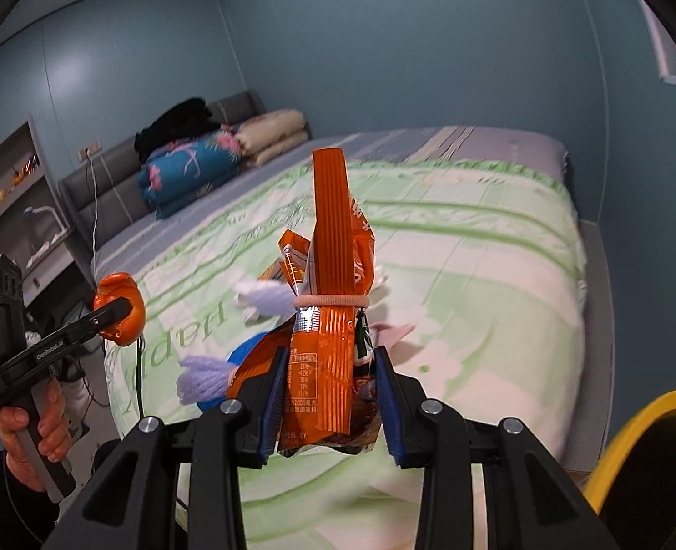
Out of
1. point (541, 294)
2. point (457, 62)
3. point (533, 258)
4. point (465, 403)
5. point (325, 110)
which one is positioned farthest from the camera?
point (325, 110)

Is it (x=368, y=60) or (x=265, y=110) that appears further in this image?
(x=265, y=110)

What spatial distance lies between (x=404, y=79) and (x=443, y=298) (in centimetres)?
159.7

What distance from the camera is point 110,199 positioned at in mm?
1397

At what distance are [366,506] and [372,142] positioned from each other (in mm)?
1542

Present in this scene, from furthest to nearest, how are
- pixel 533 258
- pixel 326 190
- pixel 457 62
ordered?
1. pixel 457 62
2. pixel 533 258
3. pixel 326 190

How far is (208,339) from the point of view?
0.386 meters

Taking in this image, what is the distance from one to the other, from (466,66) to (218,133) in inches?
58.69

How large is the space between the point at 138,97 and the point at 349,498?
2502 millimetres

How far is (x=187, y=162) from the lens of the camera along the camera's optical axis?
129.3cm

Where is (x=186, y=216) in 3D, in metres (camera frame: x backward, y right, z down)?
(-1.245, -0.761, -0.300)

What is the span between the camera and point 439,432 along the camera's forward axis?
6.5 cm

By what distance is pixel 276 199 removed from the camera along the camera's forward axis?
0.838 meters

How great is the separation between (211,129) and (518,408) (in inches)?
74.37

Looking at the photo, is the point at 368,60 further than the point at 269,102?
No

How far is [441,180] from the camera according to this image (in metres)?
0.589

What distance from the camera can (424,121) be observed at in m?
1.460

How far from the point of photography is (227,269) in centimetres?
56.5

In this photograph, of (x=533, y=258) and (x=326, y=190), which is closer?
(x=326, y=190)

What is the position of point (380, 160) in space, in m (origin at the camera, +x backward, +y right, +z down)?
(-1.040, 0.172, -0.455)

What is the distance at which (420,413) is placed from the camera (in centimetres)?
7.4

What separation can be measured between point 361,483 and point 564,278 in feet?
1.162

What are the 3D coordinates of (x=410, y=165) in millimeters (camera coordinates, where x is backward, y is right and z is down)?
(-767, 216, -326)
